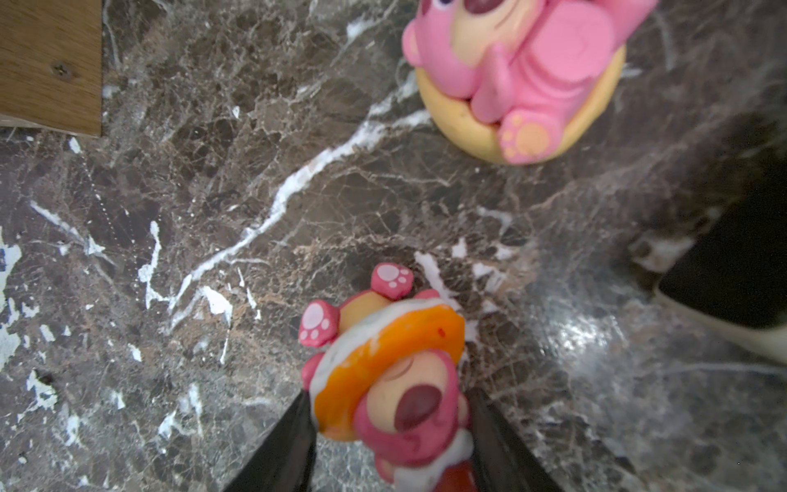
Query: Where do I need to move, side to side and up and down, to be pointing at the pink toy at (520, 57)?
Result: 3.1 cm right, 9.7 cm up
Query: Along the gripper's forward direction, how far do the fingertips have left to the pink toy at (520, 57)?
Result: about 1.8 cm
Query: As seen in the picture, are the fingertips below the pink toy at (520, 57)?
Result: yes
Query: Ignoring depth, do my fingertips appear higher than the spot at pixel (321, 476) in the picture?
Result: yes
